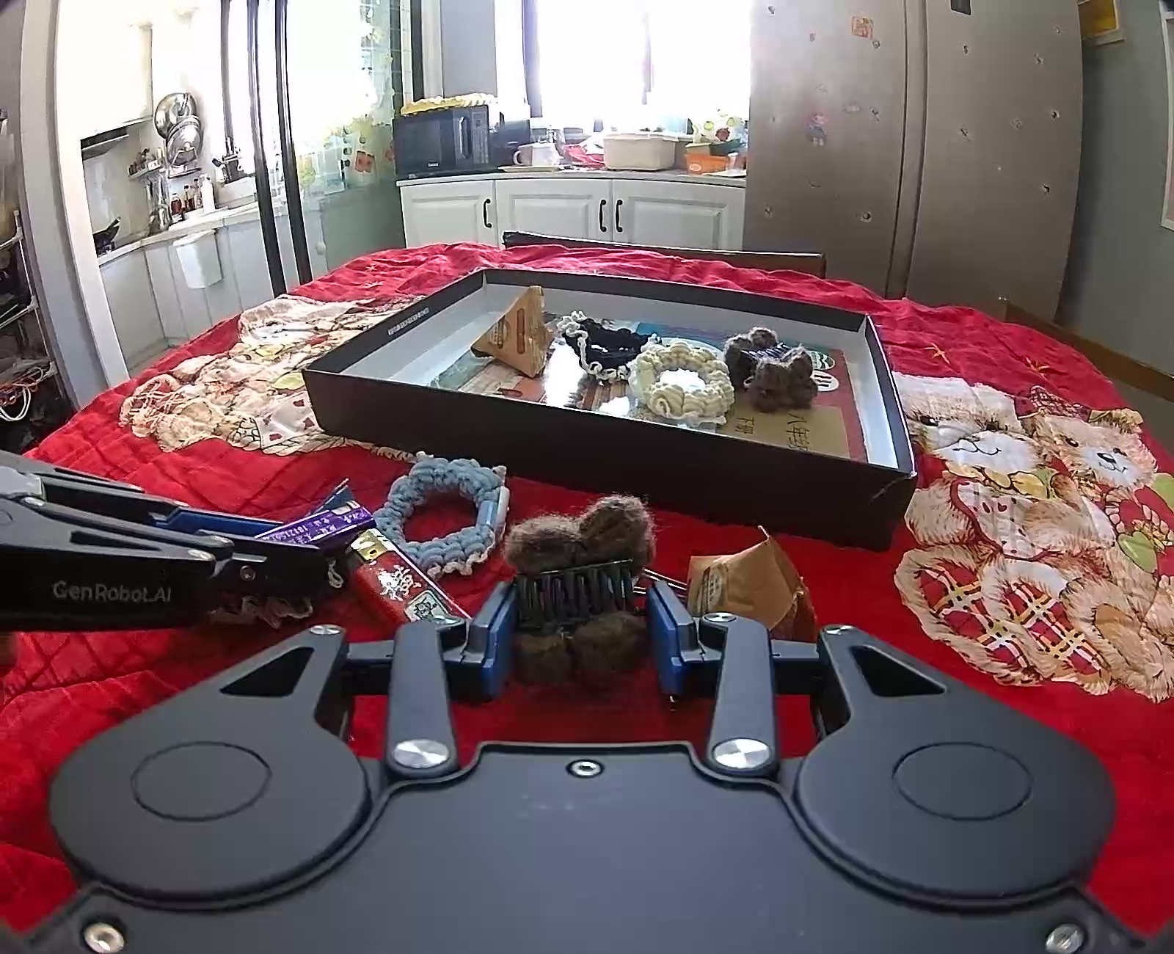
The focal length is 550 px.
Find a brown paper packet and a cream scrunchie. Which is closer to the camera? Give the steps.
Brown paper packet: pixel (519, 339), depth ≈ 33.8 cm
Cream scrunchie: pixel (703, 405), depth ≈ 27.7 cm
Depths: 27.7 < 33.8
Answer: cream scrunchie
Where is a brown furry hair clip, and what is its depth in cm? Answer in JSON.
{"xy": [776, 379], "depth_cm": 28.7}
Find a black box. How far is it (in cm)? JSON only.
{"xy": [368, 389], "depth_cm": 26.9}
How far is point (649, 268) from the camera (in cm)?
54.9
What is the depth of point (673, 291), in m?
0.399
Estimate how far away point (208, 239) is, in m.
2.149
